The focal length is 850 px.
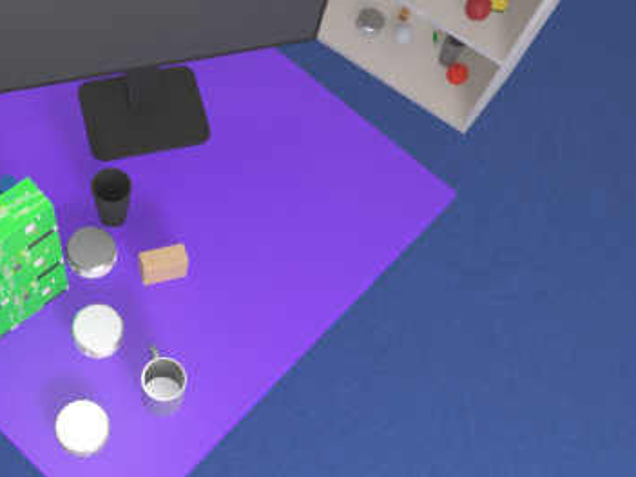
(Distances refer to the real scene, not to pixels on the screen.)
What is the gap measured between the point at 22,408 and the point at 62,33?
0.58 m

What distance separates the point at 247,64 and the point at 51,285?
59.1 centimetres

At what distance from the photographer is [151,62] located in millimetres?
1412

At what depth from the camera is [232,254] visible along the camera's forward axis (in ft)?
4.78

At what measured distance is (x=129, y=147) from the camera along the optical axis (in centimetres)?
149.7

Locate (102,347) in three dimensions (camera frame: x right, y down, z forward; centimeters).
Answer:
(-34.1, 17.1, 130.2)

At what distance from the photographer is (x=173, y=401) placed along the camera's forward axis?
1.24 meters

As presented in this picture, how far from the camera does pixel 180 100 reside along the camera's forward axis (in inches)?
61.40

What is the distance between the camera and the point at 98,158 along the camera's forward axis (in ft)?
4.85

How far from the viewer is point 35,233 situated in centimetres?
113.2

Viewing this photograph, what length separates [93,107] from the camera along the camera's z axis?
59.77 inches

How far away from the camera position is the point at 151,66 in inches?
55.95

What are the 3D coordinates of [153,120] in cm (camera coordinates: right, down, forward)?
(-30.0, -21.4, 153.0)

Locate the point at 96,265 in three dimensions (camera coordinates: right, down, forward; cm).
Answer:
(-36.4, 4.3, 136.0)
